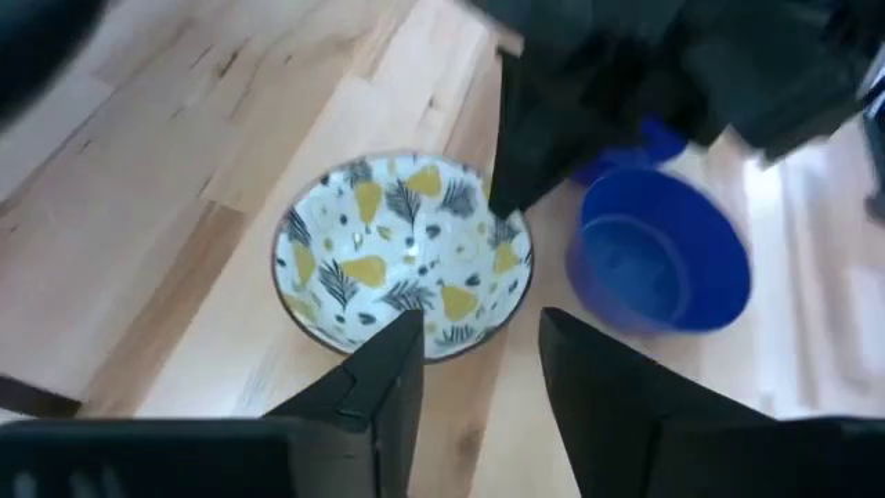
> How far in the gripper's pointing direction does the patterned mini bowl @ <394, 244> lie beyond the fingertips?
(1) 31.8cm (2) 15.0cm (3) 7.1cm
2
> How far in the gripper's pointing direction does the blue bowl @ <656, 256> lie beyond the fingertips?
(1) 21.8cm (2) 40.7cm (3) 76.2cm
1
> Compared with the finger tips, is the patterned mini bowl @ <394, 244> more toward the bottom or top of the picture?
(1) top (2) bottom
1
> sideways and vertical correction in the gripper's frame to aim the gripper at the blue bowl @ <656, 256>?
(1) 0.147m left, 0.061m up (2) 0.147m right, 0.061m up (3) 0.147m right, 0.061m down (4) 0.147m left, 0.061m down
3
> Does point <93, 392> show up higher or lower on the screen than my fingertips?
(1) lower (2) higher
1
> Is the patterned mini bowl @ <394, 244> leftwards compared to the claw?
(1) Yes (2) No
1
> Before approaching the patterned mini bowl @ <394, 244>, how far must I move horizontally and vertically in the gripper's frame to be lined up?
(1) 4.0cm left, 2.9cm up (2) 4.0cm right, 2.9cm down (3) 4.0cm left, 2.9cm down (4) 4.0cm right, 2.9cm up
3
